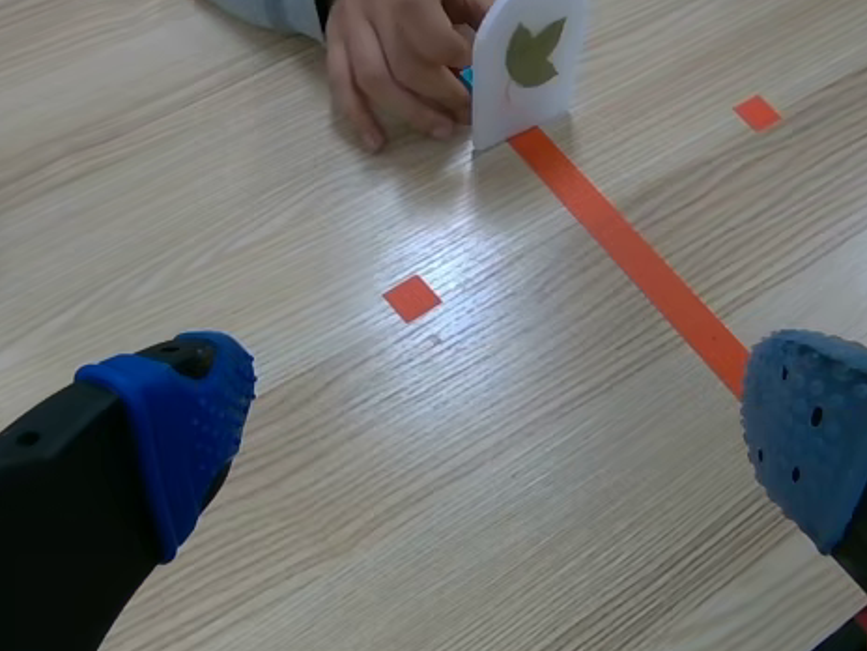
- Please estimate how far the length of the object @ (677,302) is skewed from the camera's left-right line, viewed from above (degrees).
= 58
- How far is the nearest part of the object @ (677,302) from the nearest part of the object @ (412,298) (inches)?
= 3.2
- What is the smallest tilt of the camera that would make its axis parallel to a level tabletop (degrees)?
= 62
